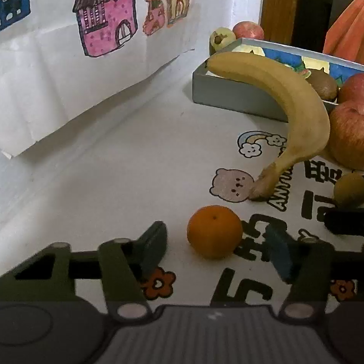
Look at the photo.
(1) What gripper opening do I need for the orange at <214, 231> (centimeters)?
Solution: 3.1
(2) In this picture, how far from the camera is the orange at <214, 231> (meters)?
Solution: 0.150
